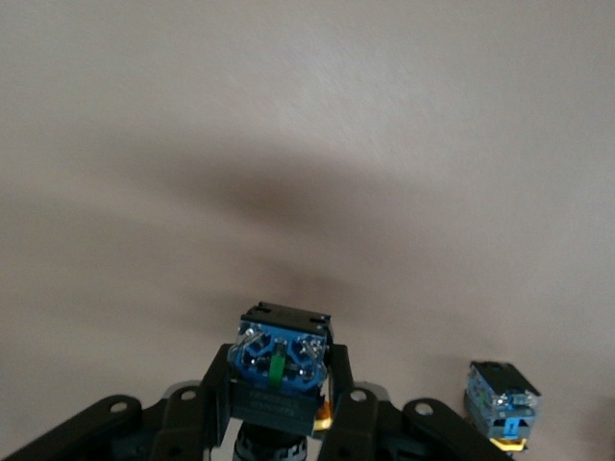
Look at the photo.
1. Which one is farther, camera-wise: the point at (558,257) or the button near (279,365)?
the point at (558,257)
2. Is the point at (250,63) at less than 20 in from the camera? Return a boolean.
true
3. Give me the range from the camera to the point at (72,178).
230 mm
